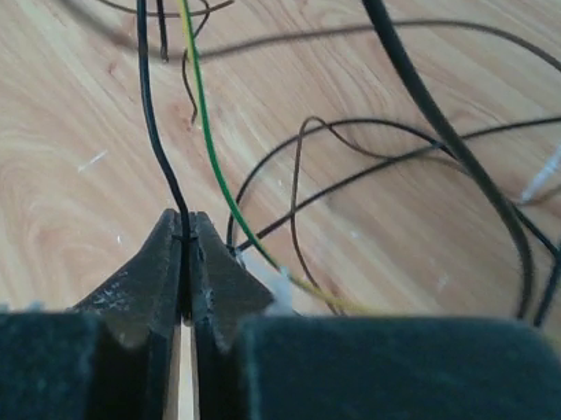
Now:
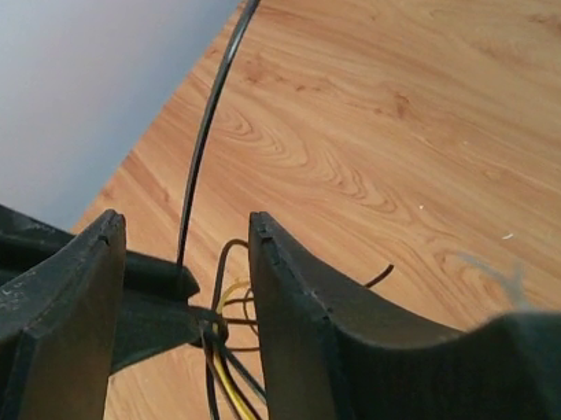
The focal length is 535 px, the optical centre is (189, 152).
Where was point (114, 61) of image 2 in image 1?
out of view
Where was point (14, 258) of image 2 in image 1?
moved
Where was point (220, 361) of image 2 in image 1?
moved
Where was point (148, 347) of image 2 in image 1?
moved
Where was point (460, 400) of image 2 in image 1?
on the gripper
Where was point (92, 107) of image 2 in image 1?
out of view
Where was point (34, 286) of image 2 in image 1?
on the gripper
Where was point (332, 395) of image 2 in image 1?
on the gripper
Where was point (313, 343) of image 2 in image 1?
on the gripper
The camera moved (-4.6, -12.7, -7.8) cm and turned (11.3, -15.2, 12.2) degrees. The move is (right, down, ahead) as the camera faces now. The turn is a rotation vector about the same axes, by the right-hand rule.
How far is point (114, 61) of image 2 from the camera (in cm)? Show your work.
In image 1: out of view, so can't triangulate
Depth ≈ 66.0 cm
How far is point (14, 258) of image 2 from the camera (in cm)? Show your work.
In image 1: it moved, so can't triangulate
Depth ≈ 16.2 cm
